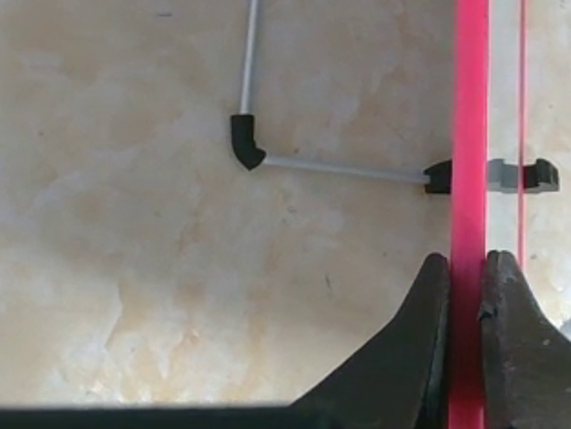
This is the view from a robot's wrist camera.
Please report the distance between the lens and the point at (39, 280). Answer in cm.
34.4 centimetres
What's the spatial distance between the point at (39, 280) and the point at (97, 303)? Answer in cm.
2.4 centimetres
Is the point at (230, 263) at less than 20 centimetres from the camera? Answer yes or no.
no
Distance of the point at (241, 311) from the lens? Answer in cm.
37.4 centimetres
